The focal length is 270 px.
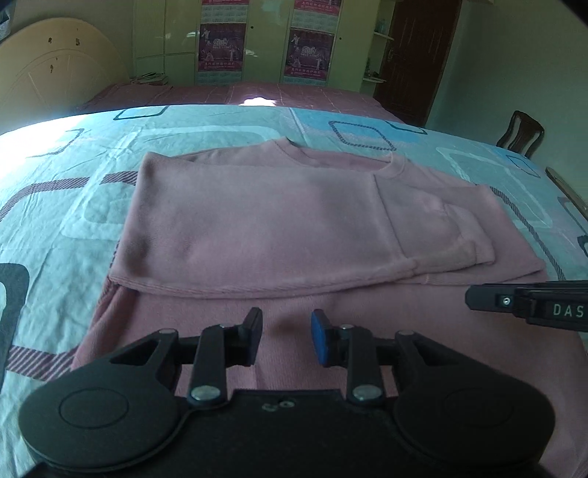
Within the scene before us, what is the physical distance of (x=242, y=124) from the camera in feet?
1.321

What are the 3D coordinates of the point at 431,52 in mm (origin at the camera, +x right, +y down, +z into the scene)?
(1689, -2297, 2242)

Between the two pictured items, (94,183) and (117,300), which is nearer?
(117,300)

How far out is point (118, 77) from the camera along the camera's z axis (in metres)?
1.482

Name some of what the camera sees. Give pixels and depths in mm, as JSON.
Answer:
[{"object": "pink sweatshirt", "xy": [257, 221], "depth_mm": 234}, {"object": "patterned bedsheet", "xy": [73, 206], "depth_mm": 230}]

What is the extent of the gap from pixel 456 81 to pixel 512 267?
3.385 metres

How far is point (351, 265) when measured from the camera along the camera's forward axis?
0.209 meters

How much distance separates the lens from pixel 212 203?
245mm

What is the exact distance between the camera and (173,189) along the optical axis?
10.06 inches

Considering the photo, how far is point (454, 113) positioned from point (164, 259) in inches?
137.92

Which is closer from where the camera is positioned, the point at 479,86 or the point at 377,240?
the point at 377,240

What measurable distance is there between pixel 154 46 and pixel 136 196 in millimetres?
2394

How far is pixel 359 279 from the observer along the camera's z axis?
0.657 ft

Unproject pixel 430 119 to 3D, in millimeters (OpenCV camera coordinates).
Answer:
(1861, -1677, 2903)

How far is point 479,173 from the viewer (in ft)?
1.405

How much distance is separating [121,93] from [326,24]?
1715mm

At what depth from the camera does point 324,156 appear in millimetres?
339
